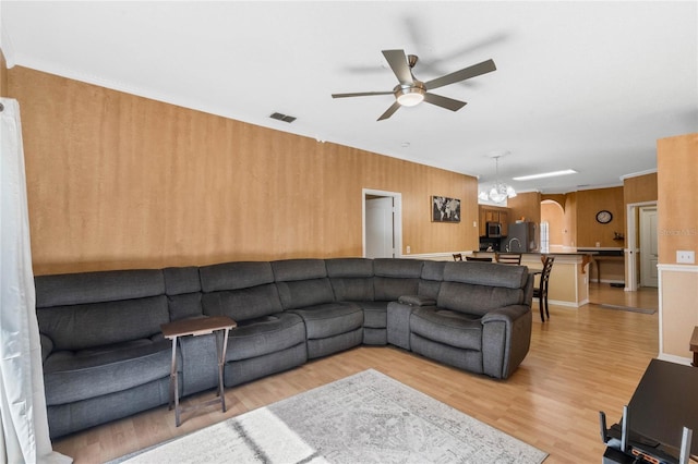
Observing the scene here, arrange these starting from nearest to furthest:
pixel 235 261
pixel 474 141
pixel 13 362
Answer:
1. pixel 13 362
2. pixel 235 261
3. pixel 474 141

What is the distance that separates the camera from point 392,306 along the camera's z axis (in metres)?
3.76

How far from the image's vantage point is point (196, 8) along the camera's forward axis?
2029mm

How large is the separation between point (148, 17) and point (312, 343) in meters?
3.06

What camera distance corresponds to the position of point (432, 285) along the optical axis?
4.08 m

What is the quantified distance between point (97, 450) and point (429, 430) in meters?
2.13

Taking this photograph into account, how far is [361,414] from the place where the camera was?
2314mm

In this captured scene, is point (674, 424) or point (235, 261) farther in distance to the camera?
point (235, 261)

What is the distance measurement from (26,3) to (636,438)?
12.6 ft

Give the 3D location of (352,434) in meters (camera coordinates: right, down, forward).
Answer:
(0.03, 1.36, 2.10)

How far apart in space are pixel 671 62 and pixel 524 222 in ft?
22.8

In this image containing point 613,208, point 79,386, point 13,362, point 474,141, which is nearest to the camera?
point 13,362

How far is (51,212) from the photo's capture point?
2.72m

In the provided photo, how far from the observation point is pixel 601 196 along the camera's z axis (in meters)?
9.01

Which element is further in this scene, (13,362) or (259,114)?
(259,114)

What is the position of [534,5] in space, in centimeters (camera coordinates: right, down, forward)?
(118, -143, 198)

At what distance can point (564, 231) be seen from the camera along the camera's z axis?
1035cm

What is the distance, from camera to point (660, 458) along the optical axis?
94 cm

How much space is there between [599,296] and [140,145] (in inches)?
338

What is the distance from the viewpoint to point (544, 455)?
73.4 inches

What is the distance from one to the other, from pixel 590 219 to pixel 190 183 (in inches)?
418

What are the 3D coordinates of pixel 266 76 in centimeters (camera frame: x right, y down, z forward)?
(-77, -146, 293)
